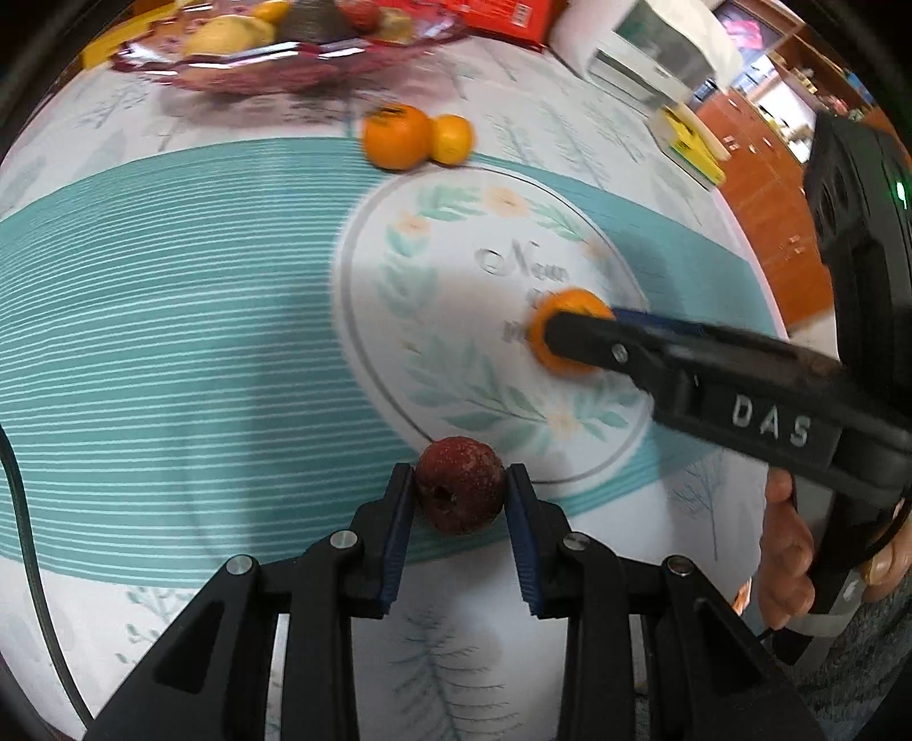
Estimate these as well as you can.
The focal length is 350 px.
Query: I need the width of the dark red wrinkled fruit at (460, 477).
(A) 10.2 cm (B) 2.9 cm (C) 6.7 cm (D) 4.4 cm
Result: (B)
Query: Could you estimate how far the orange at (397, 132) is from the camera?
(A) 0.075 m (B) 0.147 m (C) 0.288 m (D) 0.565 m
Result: (B)
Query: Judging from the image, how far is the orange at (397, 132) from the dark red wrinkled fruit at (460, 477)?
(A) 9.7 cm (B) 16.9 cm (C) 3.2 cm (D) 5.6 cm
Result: (B)
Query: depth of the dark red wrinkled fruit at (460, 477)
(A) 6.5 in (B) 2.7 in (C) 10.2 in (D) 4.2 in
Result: (D)
